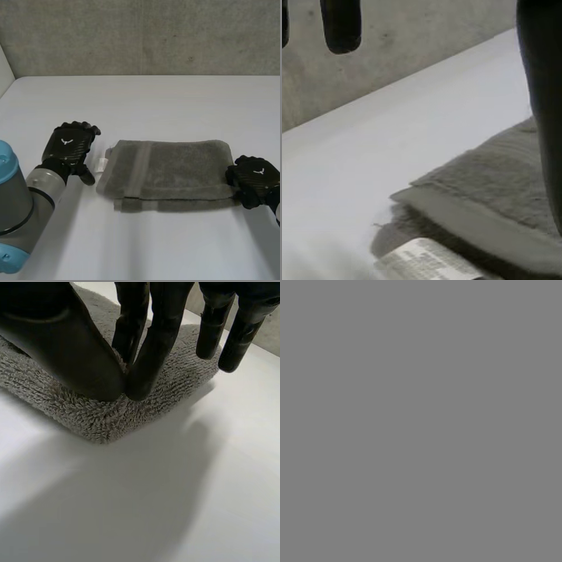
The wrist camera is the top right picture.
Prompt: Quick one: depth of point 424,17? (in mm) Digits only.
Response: 800

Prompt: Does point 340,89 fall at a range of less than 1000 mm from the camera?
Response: Yes

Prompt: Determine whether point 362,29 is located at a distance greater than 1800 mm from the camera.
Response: No

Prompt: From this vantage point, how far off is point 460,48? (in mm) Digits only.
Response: 847

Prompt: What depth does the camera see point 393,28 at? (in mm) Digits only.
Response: 769

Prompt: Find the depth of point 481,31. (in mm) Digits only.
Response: 870

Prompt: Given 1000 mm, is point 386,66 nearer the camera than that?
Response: Yes

